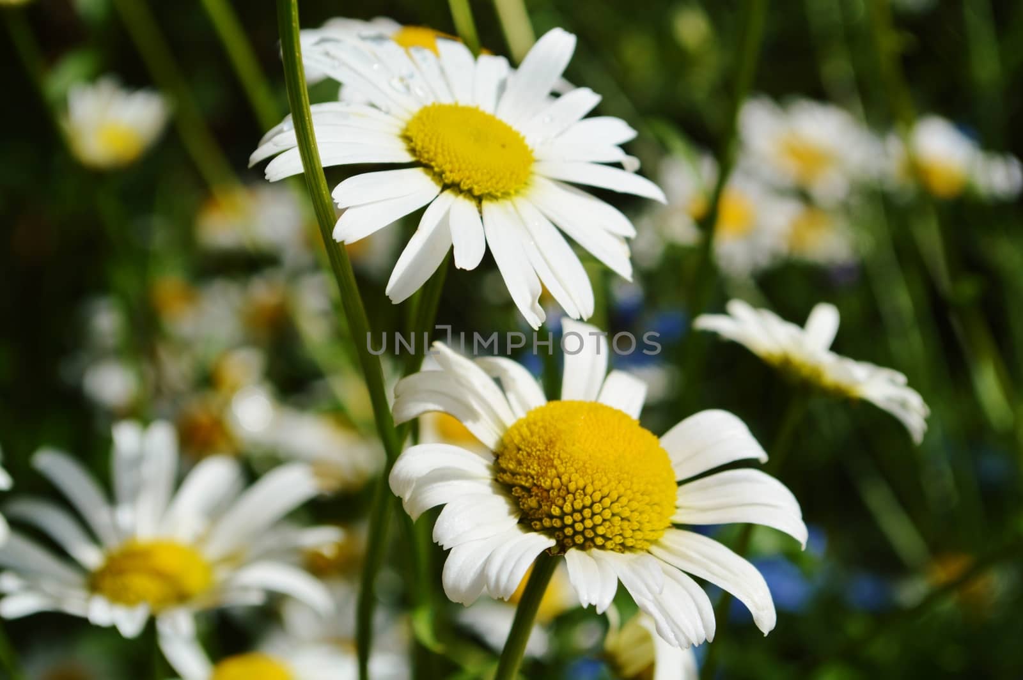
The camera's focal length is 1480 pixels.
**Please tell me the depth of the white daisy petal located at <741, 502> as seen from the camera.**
6.4 in

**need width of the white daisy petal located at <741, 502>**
0.2 in

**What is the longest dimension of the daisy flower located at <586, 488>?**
1.8 in

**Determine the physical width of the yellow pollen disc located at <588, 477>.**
0.8 in

